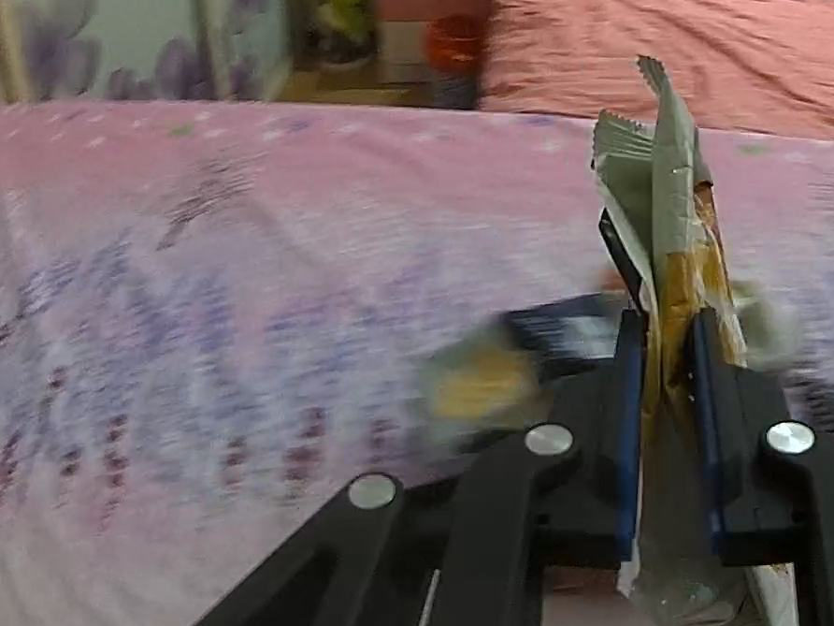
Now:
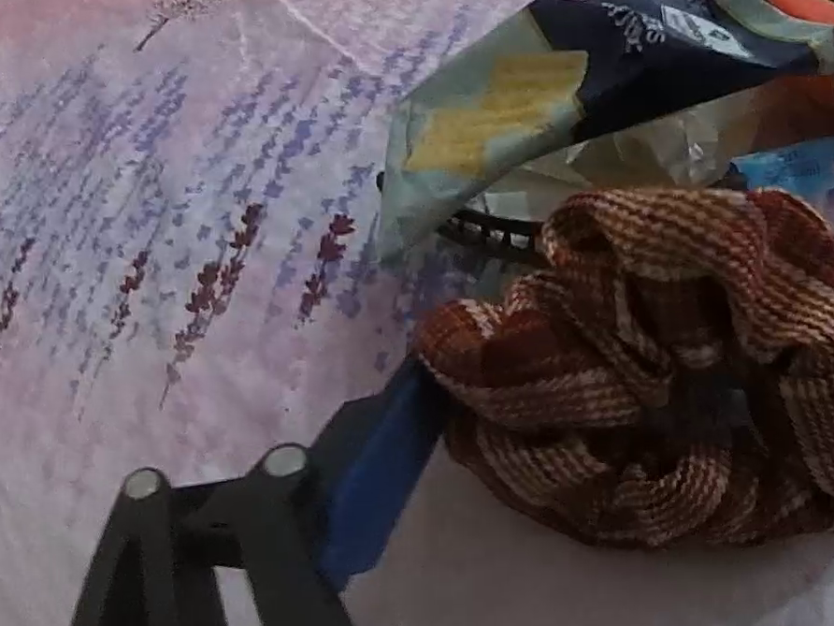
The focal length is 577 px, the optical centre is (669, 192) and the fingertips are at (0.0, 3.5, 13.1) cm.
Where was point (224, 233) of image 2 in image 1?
[299, 427]
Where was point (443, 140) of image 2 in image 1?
[456, 397]
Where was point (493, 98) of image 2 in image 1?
[475, 374]
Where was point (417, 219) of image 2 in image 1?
[447, 441]
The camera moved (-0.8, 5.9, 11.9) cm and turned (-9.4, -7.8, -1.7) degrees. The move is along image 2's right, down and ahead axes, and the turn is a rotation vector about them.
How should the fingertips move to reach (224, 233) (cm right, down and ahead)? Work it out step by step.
Match in image 1: (299, 427)
Lens distortion: noticeable, but triangulation still works here
Without the rotation = (299, 427) rotated by (9.4, 7.8, 1.7) degrees = (411, 302)
Parallax in x = 411 - 224 = 187 px
Pixels from centre = 411 - 669 = -258 px
Depth = (focal length * move right - pixels from centre * move ahead) / parallax = (577 * (-0.8) - (-258) * 11.9) / 187 = (-461.6 - (-3070.2)) / 187 = 2608.6 / 187 = 13.9 cm
Right of the camera: about -13.8 cm
Down from the camera: about 1.3 cm
From the fingertips = (right, down, depth) - fingertips = (-13.8, 1.3, 13.9) - (0.0, 3.5, 13.1) = (-13.8, -2.2, 0.8) cm
If I closed now, would that point be between the fingertips? no
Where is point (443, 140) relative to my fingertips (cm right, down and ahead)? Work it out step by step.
Match in image 1: (456, 397)
Lens distortion: too large to triangulate
Estimated depth: about 12.3 cm
Right of the camera: about -5.1 cm
Down from the camera: about -1.2 cm
From the fingertips = (right, down, depth) - fingertips = (-5.1, -1.2, 12.3) - (0.0, 3.5, 13.1) = (-5.1, -4.7, -0.8) cm
If I closed now, would that point be between the fingertips? no
